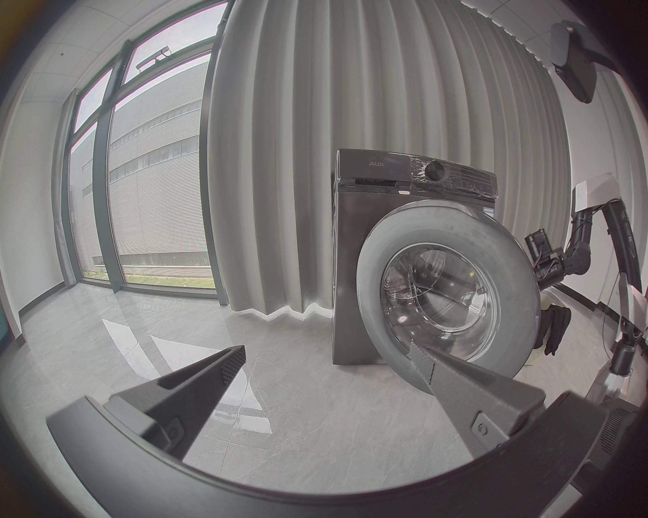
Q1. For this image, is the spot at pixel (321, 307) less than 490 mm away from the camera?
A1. nope

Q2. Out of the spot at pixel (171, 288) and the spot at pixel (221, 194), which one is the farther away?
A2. spot at pixel (171, 288)

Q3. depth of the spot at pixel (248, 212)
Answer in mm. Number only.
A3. 858

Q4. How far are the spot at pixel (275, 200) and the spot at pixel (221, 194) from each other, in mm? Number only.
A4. 301

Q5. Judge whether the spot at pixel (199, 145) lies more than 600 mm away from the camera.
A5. yep

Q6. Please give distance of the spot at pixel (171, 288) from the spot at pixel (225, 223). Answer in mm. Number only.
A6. 1004

